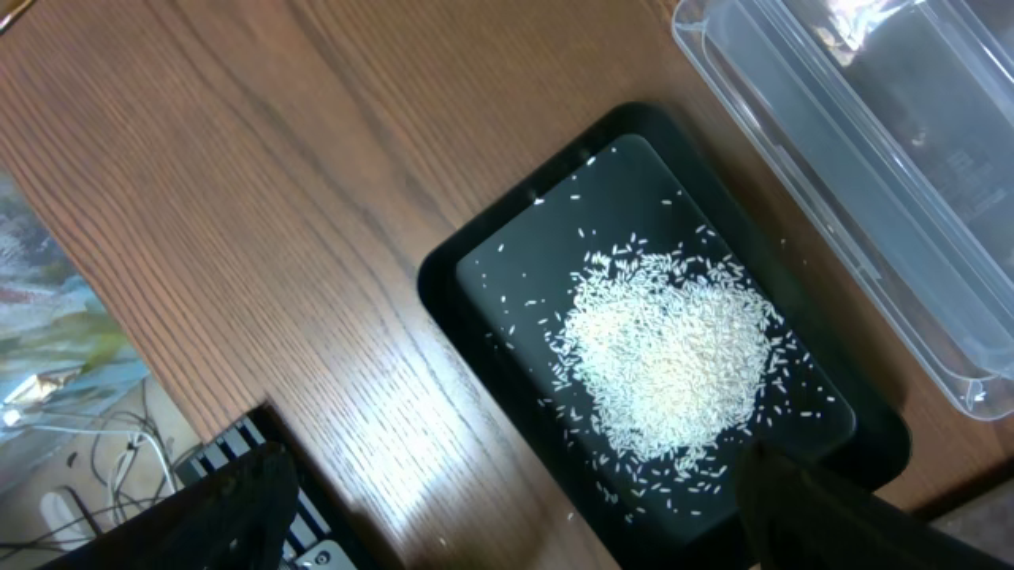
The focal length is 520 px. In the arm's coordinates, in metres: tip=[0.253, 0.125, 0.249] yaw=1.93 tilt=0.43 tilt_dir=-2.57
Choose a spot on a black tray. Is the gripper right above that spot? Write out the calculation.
Black tray: at (495, 274)
Going straight down, the gripper lands at: (545, 319)
Offset right in the image ≈ -0.034 m
Offset up in the image ≈ 0.031 m
Image right, in the arm's axes = (cos(yaw), sin(yaw)) = (cos(1.93), sin(1.93)) = (-0.352, 0.936)
Image up, in the arm's axes = (-sin(yaw), cos(yaw)) = (-0.936, -0.352)
Move = offset right × image right + offset up × image up = -0.034 × (-0.352, 0.936) + 0.031 × (-0.936, -0.352) = (-0.017, -0.043) m
New position = tip + move = (0.253, 0.125) + (-0.017, -0.043) = (0.236, 0.082) m
Length of the move = √((-0.017)² + (-0.043)²) = 0.046 m
Lined up (within 0.02 m)? 0.046 ≥ 0.02, so no
